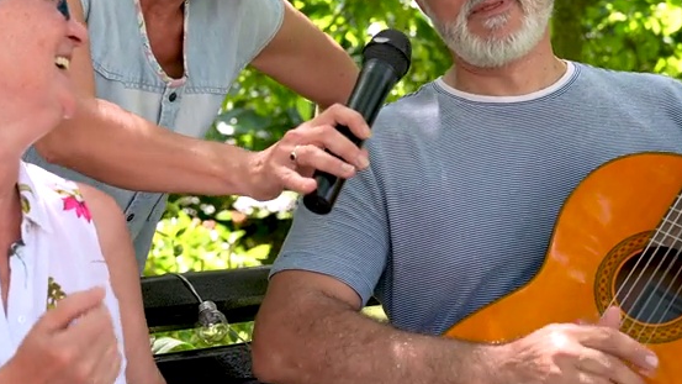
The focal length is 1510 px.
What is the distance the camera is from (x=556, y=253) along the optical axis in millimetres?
2719

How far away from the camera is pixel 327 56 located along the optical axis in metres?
3.51

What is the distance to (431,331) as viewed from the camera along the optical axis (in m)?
2.88

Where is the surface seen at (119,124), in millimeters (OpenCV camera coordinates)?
(-405, -124, 2727)

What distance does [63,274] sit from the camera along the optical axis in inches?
89.1

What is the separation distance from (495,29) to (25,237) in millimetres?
1130

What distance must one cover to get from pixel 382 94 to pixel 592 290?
21.8 inches

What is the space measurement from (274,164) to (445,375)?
1.56 feet

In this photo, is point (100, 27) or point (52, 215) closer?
point (52, 215)

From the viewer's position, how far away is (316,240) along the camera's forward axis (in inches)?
111

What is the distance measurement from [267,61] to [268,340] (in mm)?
934

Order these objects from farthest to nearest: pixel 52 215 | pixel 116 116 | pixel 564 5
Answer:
pixel 564 5
pixel 116 116
pixel 52 215

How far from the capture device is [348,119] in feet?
7.73

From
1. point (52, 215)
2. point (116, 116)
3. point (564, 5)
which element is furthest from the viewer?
point (564, 5)

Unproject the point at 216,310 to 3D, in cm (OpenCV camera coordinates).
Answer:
(-27, 26, 326)

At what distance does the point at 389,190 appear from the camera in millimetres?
2873

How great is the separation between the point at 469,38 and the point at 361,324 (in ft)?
2.10

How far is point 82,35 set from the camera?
225cm

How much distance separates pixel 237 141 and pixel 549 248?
405 centimetres

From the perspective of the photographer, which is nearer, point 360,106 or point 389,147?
point 360,106

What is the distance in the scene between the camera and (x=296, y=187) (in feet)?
7.82

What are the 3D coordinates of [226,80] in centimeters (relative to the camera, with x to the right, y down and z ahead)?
(-25, -24, 326)
